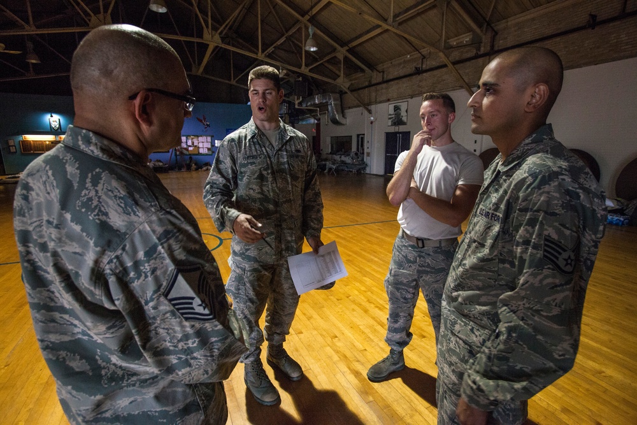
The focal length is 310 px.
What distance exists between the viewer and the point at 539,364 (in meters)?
0.76

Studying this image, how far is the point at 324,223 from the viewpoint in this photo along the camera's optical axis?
573cm

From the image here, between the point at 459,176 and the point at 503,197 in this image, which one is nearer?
the point at 503,197

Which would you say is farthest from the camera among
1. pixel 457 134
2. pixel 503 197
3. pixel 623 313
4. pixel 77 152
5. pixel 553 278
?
pixel 457 134

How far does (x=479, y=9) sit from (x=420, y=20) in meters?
1.49

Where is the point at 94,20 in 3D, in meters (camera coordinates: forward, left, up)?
(8.47, 6.09, 5.21)

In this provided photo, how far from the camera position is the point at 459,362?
105 cm

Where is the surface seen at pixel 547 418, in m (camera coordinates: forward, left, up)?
(1.66, -1.22, -1.10)

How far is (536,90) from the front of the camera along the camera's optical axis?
923mm

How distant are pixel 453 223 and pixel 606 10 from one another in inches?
318

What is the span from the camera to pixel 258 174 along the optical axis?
68.7 inches

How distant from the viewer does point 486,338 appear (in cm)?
94

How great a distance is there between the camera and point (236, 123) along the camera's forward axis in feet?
56.2

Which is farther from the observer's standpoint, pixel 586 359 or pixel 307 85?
pixel 307 85

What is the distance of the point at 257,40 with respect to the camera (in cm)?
1490

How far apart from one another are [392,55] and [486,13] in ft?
13.2

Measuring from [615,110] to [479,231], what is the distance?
8249mm

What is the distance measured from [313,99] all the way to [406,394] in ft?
52.0

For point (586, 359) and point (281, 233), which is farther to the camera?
point (586, 359)

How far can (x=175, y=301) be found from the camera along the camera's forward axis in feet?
2.09

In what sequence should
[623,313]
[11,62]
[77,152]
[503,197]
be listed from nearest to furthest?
[77,152], [503,197], [623,313], [11,62]

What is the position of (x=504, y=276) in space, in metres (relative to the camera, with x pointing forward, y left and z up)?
(0.89, -0.53, -0.18)

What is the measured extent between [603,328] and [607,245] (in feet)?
9.16
